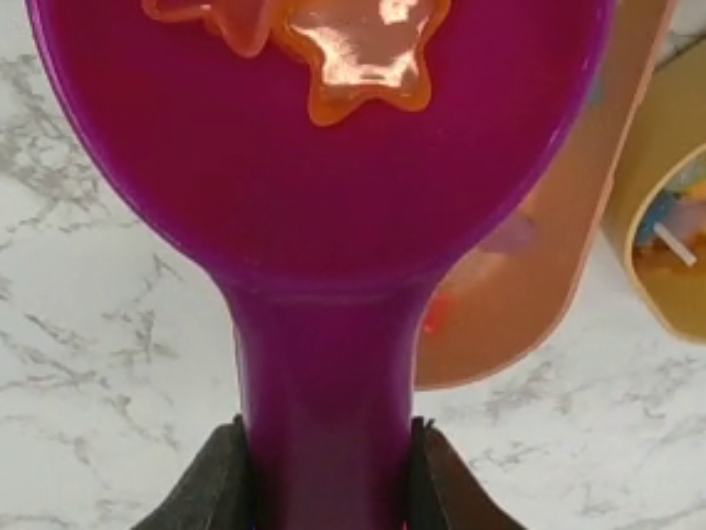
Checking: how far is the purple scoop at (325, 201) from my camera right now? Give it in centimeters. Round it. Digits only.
10
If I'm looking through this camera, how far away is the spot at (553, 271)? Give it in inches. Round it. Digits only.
12
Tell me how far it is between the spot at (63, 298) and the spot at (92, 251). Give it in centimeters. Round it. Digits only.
2
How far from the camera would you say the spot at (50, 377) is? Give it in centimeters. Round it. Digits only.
34
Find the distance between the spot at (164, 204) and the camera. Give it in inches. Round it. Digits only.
4
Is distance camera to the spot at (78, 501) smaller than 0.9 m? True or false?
True.
